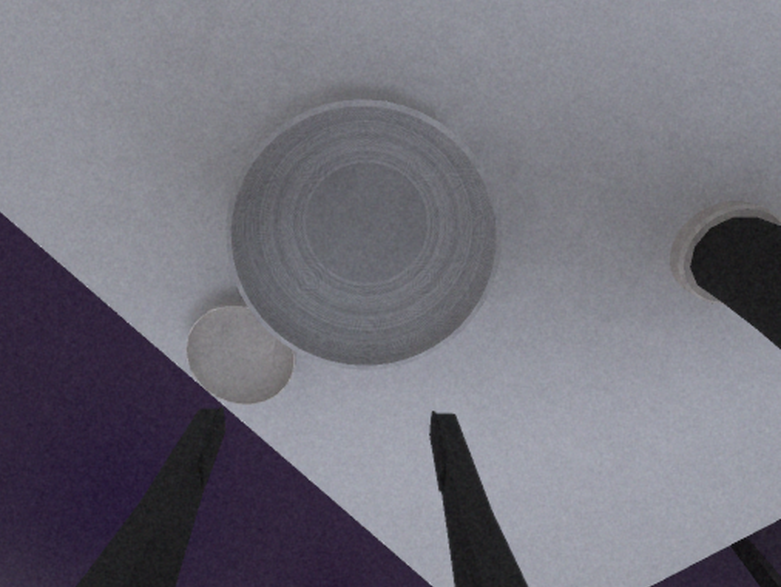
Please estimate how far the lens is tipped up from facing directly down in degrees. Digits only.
20
